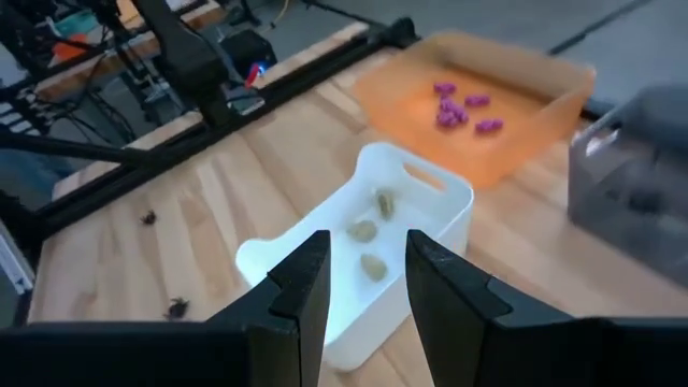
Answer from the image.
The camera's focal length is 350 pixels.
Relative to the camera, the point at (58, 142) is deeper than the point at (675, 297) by 26.0 centimetres.
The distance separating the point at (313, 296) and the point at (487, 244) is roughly 31.7 centimetres.
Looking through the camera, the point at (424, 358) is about 29.1 centimetres away.
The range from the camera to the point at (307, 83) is 67.8 centimetres.
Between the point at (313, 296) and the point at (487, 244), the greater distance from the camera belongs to the point at (487, 244).
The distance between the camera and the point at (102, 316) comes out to 42.5 centimetres.
